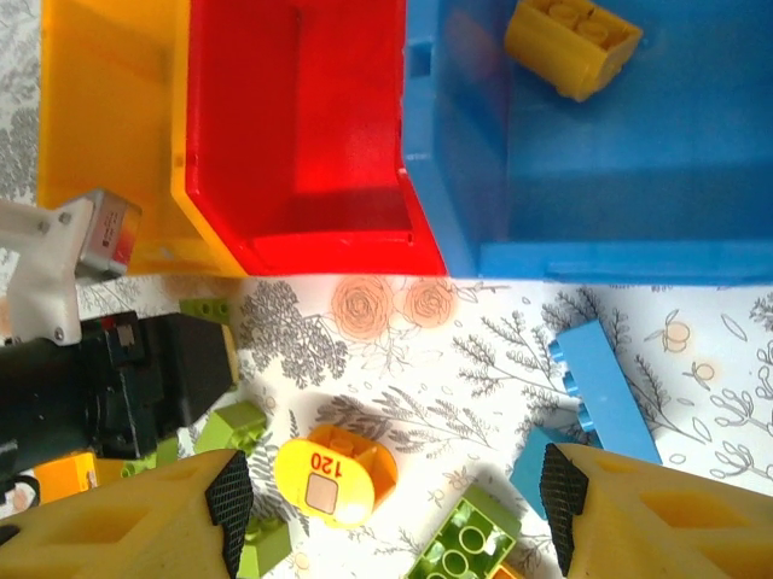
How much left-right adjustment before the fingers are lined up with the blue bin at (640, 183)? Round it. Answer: For the fingers to line up with the blue bin at (640, 183), the hand should shift 0.12 m right.
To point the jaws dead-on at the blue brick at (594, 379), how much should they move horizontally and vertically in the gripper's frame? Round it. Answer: Aligning the claw with the blue brick at (594, 379) in the end effector's frame takes 0.09 m right and 0.05 m down.
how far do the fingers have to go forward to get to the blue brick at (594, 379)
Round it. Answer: Only counting the approach direction, the blue brick at (594, 379) is forward of the fingertip plane by 0.09 m.
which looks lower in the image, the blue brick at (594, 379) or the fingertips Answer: In the image, the fingertips appear lower than the blue brick at (594, 379).
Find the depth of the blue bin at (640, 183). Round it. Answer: The camera is separated from the blue bin at (640, 183) by 0.22 m.
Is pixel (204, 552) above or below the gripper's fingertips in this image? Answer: In the image, pixel (204, 552) is below the gripper's fingertips.
